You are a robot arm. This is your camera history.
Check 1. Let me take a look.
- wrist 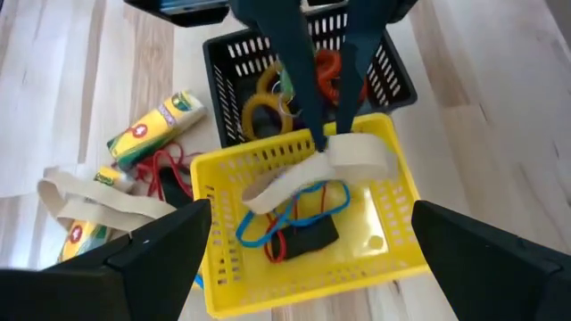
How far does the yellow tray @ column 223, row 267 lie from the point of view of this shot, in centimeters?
~21.2 centimeters
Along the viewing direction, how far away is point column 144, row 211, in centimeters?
~22.7 centimeters
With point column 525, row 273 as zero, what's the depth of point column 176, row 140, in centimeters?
~22.7 centimeters
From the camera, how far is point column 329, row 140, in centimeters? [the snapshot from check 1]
~14.6 centimeters
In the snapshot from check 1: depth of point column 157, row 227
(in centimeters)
~7.8 centimeters
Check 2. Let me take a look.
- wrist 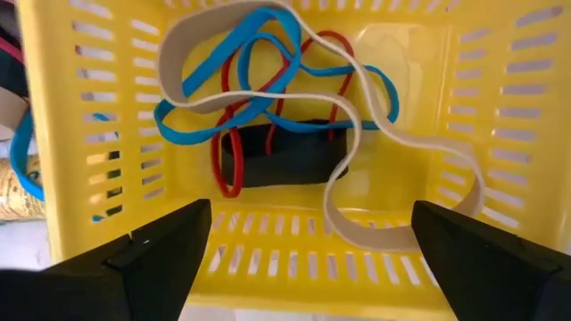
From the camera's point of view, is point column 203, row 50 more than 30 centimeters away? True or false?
false
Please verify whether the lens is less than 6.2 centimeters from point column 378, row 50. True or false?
false
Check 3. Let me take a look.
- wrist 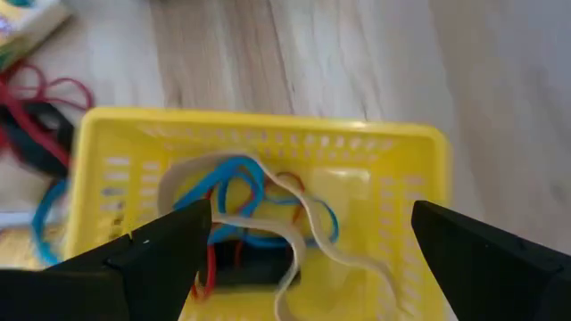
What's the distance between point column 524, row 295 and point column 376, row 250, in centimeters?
~10.2 centimeters
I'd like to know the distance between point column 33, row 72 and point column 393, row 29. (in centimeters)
~23.0 centimeters
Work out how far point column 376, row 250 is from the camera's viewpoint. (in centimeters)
~16.3 centimeters
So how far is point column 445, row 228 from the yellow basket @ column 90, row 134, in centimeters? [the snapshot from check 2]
~13.0 centimeters
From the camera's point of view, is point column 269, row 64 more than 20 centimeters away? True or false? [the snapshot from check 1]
true
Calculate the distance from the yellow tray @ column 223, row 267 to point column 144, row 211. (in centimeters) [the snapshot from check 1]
~7.8 centimeters
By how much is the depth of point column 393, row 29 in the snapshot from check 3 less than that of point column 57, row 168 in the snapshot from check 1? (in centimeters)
11.2 centimeters
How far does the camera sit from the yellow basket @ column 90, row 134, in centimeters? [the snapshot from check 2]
~11.1 centimeters
